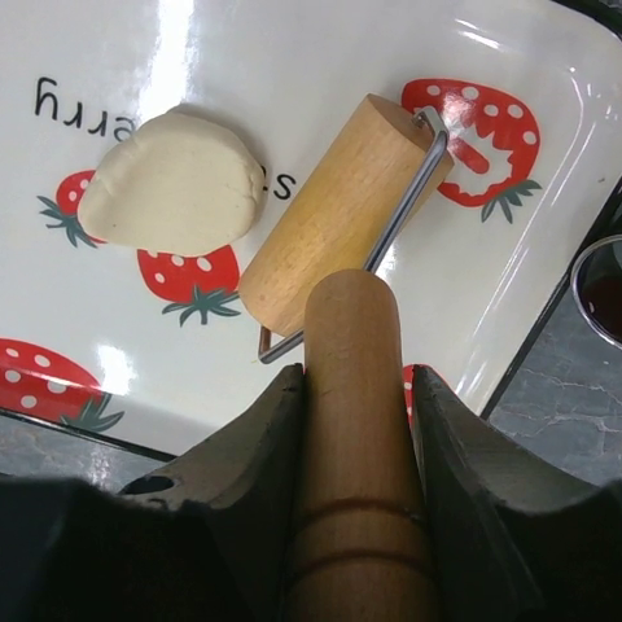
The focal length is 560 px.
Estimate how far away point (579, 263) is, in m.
0.221
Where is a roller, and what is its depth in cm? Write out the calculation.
Position in the image: (327, 232)
Opposite edges: (264, 325), (408, 113)
Size in the image = √((408 - 264)² + (325 - 113)²) = 256 px
Real size ≈ 9.9 cm
Distance = focal length × real size / size in the image = 560 × 9.9 / 256 = 21.7 cm
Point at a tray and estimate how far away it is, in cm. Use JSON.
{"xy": [90, 336], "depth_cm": 27.7}
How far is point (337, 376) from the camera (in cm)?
12.9
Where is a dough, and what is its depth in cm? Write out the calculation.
Position in the image: (174, 195)
Opposite edges: (102, 162), (257, 214)
Size in the image = √((257 - 102)² + (214 - 162)²) = 163 px
Real size ≈ 6.4 cm
Distance = focal length × real size / size in the image = 560 × 6.4 / 163 = 22.0 cm
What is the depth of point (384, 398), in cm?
12.6
